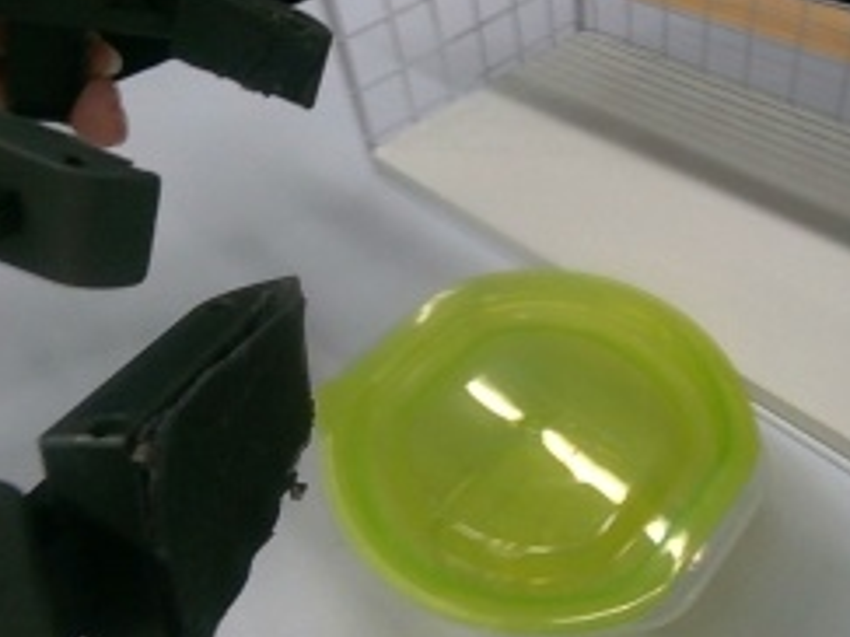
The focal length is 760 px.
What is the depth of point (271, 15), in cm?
20.3
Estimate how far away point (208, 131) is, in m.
0.425
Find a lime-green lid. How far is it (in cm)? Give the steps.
Position in the image: (540, 442)
Opposite edges: (390, 580), (693, 327)
Span in pixels = sqrt((693 - 390)**2 + (580 - 327)**2) = 395 px
True span ~ 10.0 cm
Depth = focal length * true span / span in pixels = 760 * 10.0 / 395 = 19.2 cm
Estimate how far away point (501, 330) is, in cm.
21.7
